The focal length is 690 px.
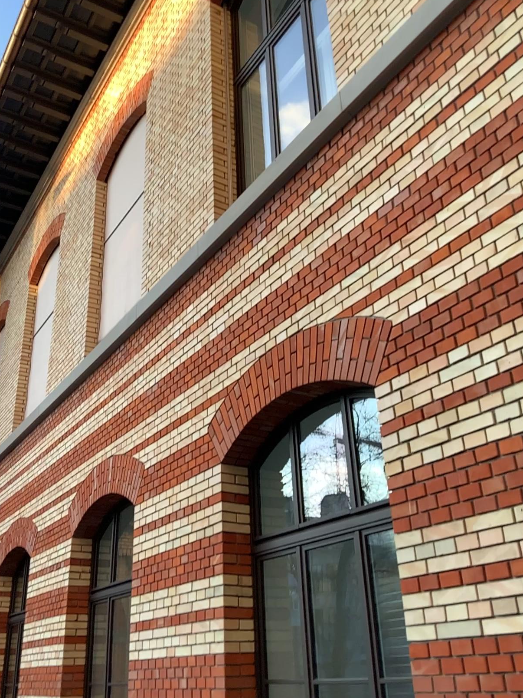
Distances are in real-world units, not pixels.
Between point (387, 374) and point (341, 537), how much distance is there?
108 cm

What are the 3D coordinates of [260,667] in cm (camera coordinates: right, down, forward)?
(-1, 213, 463)

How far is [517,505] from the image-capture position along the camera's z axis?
2.89m

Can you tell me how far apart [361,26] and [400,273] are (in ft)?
6.28

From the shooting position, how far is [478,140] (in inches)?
138

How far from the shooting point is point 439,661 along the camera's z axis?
307 cm

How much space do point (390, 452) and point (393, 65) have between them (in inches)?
92.3

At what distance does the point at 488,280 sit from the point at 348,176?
56.7 inches

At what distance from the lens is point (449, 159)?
3.65 m

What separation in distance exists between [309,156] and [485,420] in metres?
2.45

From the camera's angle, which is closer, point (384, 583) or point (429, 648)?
point (429, 648)

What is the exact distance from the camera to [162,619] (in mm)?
4916

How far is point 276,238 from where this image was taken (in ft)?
16.2

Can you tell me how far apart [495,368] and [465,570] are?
897 millimetres

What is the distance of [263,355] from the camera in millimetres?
4885

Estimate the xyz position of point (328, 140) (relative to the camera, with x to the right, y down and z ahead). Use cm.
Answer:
(45, -139, 462)

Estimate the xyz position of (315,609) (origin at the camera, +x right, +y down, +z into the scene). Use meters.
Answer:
(0.33, 1.58, 4.22)

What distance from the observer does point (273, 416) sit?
4.76 meters

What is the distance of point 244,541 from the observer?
4.91 metres
